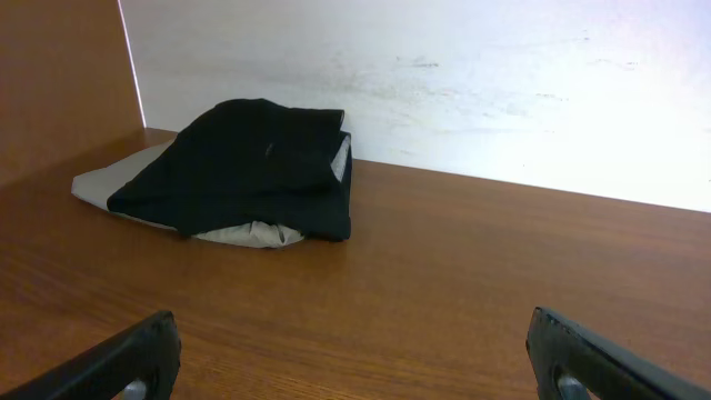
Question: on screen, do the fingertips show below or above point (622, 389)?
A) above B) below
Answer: A) above

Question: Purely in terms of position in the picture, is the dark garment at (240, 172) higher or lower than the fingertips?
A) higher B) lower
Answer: A) higher

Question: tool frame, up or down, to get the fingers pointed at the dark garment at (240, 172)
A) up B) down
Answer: B) down

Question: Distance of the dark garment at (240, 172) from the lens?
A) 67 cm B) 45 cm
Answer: B) 45 cm

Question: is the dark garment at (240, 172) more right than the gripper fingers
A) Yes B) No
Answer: B) No

